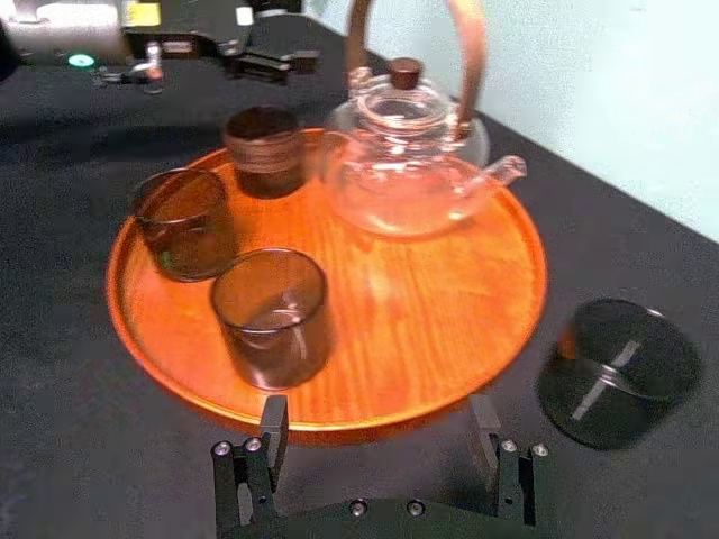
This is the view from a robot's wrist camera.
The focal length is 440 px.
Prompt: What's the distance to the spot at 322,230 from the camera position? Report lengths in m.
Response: 0.375 meters

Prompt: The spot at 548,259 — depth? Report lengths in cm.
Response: 35.8 centimeters

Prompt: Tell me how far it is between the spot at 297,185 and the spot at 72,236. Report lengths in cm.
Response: 19.6 centimeters

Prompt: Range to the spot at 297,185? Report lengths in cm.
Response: 41.1 centimeters

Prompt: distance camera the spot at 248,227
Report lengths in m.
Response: 0.377 meters

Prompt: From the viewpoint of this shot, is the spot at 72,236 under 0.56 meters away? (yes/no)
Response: yes

